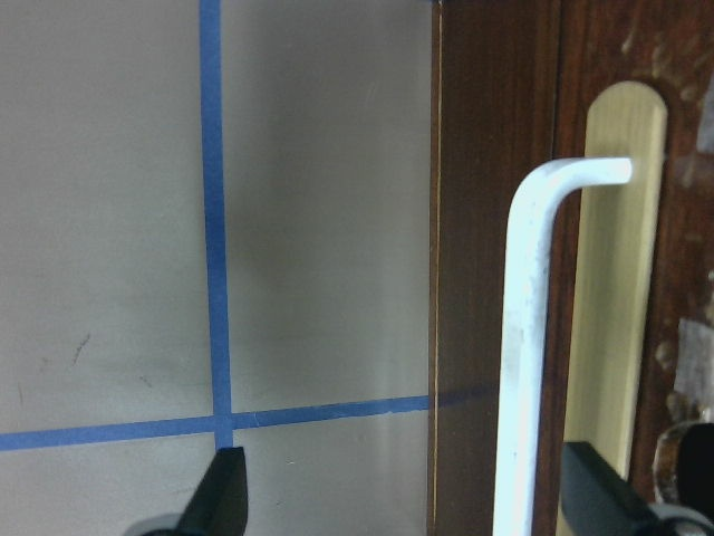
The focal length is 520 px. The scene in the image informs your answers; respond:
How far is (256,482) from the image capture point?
0.315m

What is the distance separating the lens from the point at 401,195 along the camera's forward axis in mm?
299

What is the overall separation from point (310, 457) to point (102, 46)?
25.2cm

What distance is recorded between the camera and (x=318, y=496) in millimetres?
327

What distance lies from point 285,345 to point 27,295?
0.134 meters

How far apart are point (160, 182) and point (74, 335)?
0.092 m

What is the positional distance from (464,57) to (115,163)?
0.179 metres

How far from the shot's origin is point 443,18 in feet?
0.890

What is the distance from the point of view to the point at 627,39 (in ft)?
0.485

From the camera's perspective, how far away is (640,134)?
14.0cm

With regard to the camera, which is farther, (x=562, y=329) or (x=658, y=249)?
(x=562, y=329)

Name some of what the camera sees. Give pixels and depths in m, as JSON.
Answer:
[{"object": "white bar handle", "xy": [521, 357], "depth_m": 0.154}]

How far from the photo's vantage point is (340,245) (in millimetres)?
296

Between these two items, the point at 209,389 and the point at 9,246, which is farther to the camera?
the point at 209,389

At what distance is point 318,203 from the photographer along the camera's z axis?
288 millimetres

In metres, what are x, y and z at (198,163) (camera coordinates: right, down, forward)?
(-0.084, -0.055, 0.268)

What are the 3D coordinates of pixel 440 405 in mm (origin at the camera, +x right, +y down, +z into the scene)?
(49, 83, 315)
